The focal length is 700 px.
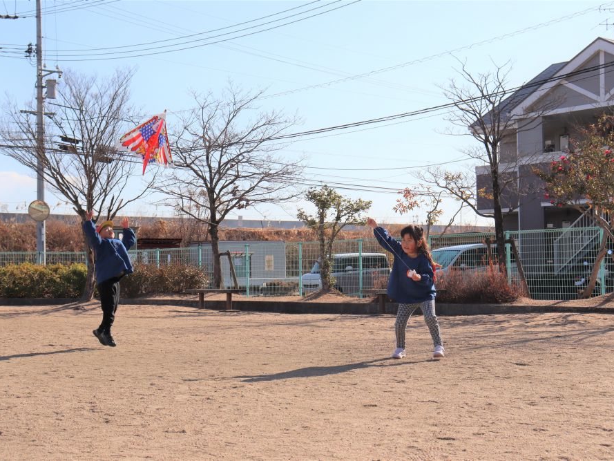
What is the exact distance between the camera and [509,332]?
32.9ft

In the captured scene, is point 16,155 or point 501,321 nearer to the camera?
point 501,321

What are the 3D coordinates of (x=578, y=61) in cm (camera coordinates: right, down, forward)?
(882, -548, 2291)

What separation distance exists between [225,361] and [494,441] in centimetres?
401

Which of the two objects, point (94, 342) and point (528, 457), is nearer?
point (528, 457)

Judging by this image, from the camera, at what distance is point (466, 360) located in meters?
7.38

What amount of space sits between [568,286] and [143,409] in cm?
1137

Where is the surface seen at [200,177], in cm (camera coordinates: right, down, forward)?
(-294, -147, 1936)

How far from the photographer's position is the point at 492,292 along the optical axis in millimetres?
13667

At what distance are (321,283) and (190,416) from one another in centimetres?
1253

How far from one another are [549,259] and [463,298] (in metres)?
2.39

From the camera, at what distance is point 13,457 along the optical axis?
389cm

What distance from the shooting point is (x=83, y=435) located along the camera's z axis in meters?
4.36

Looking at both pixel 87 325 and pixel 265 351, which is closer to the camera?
pixel 265 351

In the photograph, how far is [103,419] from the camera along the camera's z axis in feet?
15.7

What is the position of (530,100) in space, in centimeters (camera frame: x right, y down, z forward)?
(756, -439, 2379)

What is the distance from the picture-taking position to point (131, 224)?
36.4 meters

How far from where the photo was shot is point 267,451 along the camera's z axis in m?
3.98

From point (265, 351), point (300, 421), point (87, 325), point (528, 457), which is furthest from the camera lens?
point (87, 325)

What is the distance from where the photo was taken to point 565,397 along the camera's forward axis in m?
5.31

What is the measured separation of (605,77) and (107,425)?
21.8 metres

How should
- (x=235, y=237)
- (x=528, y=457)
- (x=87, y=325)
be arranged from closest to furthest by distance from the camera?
1. (x=528, y=457)
2. (x=87, y=325)
3. (x=235, y=237)

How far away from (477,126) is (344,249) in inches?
293
